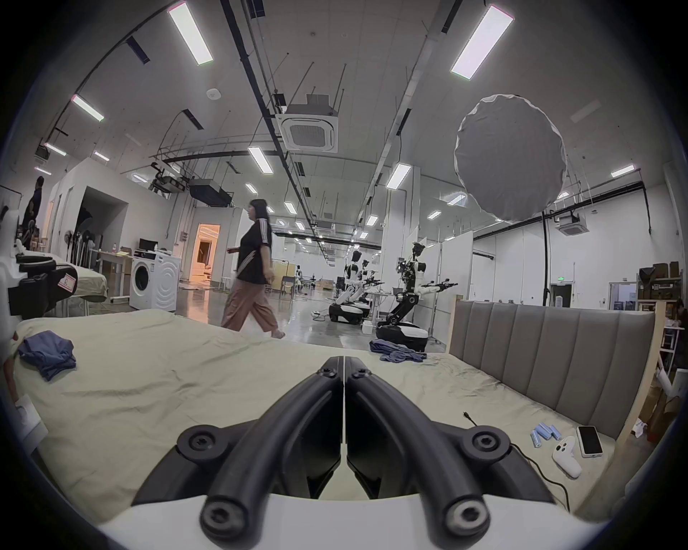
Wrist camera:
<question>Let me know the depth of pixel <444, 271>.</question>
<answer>3.30m from the camera.</answer>
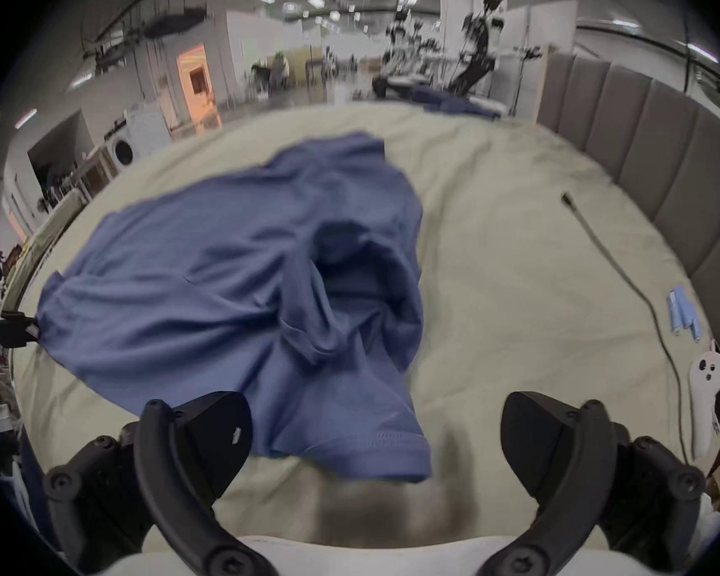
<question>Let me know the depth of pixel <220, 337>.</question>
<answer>0.15m from the camera.</answer>
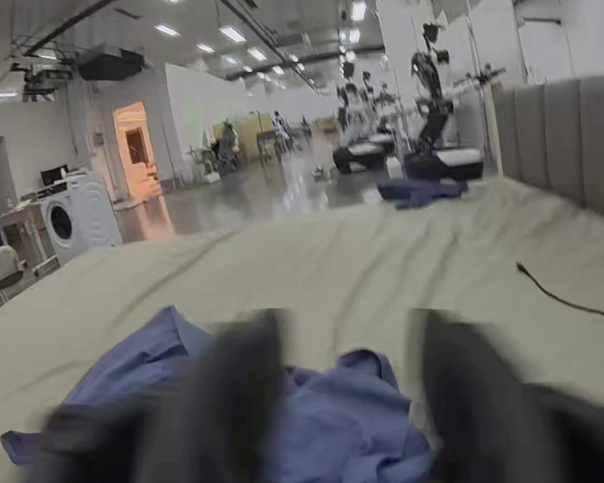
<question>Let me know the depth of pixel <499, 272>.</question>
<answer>0.50m from the camera.</answer>
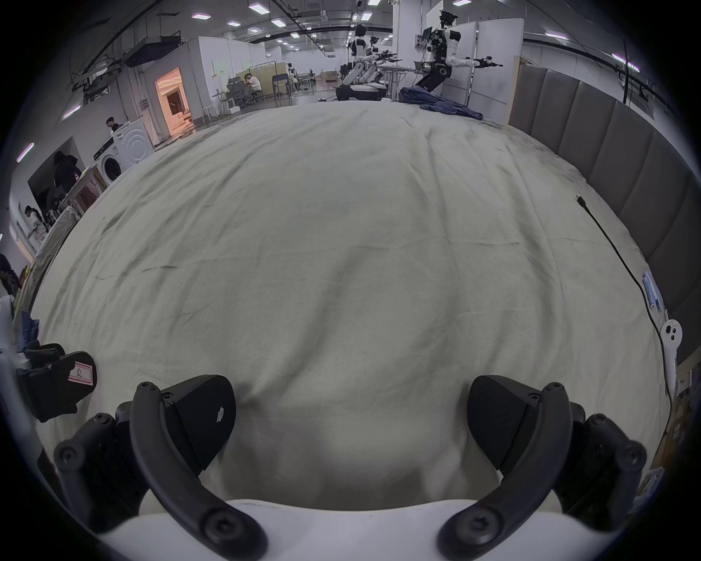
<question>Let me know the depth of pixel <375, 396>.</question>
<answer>0.08m from the camera.</answer>
